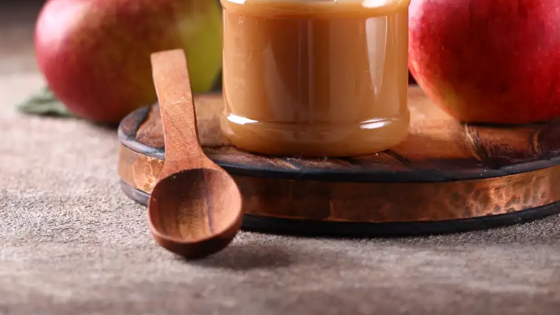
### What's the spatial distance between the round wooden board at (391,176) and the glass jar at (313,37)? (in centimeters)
Straight line: 5.4cm.

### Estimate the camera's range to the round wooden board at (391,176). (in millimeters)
The round wooden board at (391,176) sits about 465mm away.

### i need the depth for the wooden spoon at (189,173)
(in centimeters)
The wooden spoon at (189,173) sits about 47.0cm away.

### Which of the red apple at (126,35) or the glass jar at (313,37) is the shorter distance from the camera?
The glass jar is closest.

